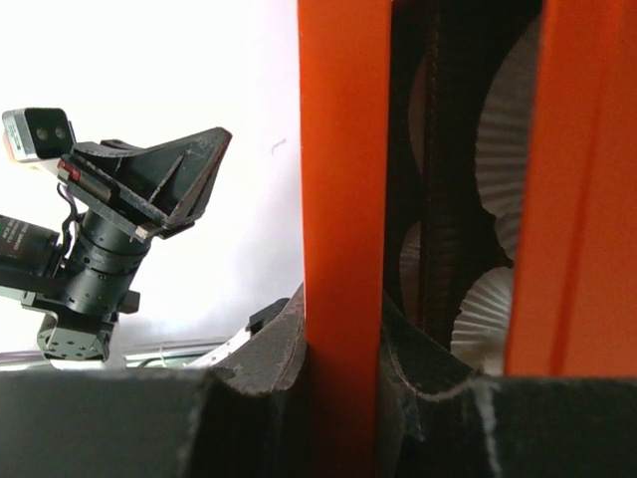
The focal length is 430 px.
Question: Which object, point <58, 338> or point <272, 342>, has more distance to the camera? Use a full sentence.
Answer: Comparing point <58, 338> with point <272, 342>, the object at greater depth is point <58, 338>.

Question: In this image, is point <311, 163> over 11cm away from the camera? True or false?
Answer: False

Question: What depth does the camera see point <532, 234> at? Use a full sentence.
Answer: The estimated depth of point <532, 234> from the camera is 10.7cm.

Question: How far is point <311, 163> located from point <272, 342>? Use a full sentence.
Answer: The distance from point <311, 163> to point <272, 342> is 3.8cm.

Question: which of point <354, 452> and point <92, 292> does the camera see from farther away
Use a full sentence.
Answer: Ranking point <354, 452> and point <92, 292> by depth, the farther comes out as point <92, 292>.

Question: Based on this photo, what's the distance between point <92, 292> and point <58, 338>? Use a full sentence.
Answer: Point <58, 338> lies at a distance from point <92, 292> of about 6.2cm.

